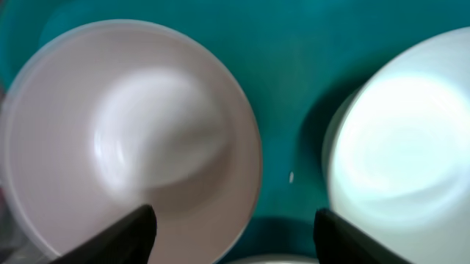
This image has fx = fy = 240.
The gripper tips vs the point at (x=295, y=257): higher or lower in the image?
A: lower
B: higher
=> B
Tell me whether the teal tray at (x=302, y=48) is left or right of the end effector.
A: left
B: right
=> B
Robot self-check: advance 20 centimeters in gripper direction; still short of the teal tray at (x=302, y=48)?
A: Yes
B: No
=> B
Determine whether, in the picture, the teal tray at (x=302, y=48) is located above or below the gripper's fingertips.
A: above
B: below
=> A
